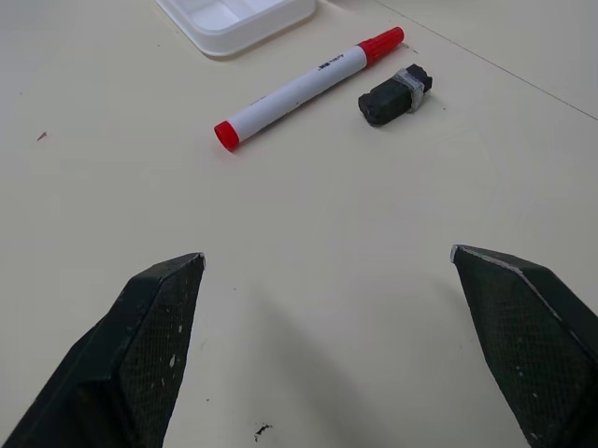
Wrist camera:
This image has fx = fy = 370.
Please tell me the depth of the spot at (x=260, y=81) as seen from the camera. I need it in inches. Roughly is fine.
9 in
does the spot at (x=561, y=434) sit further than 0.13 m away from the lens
nope
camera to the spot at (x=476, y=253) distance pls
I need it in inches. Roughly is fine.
4 in
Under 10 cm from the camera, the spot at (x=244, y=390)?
nope
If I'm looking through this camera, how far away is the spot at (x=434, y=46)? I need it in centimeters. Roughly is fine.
24 cm
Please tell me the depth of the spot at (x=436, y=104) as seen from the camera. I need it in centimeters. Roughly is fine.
22 cm
